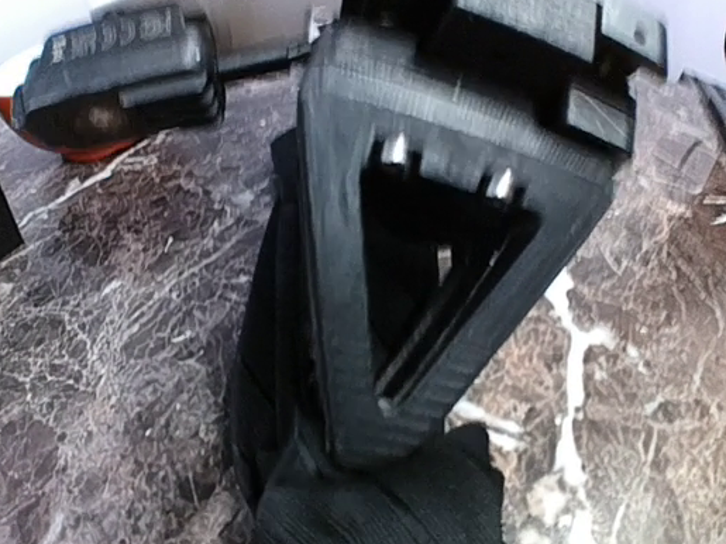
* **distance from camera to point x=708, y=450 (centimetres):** 11.8
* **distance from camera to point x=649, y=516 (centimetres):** 10.4
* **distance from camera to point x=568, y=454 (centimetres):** 12.0
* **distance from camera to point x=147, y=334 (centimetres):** 14.6
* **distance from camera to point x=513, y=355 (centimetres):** 14.6
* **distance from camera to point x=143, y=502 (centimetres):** 10.5
